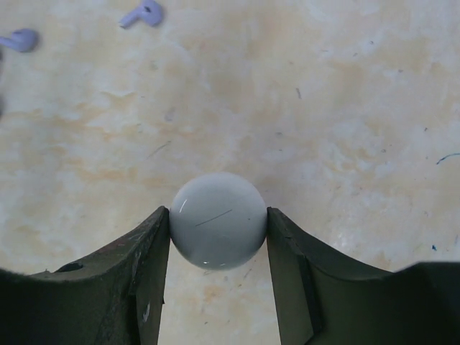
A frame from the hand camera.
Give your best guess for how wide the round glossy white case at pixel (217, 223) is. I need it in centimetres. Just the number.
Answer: 4.6
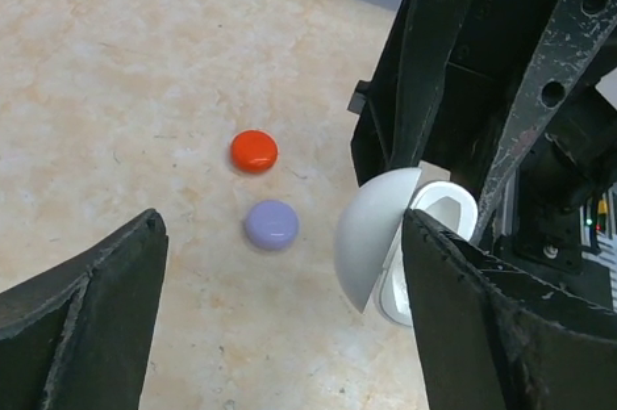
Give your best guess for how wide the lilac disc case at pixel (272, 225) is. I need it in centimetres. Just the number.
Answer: 5.0
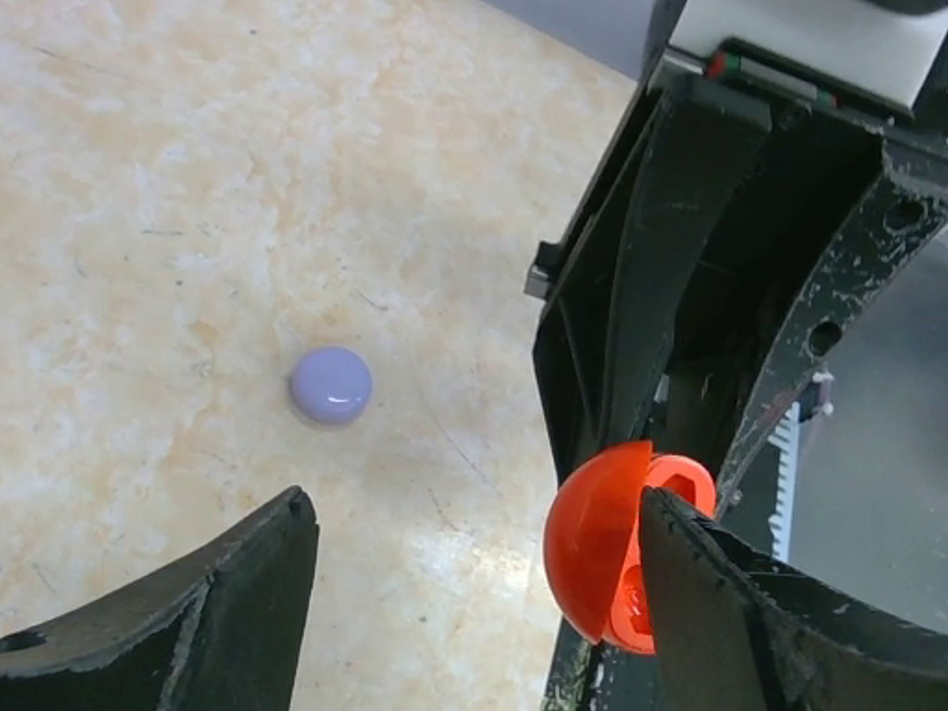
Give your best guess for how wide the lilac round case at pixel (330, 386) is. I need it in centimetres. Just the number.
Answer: 5.1
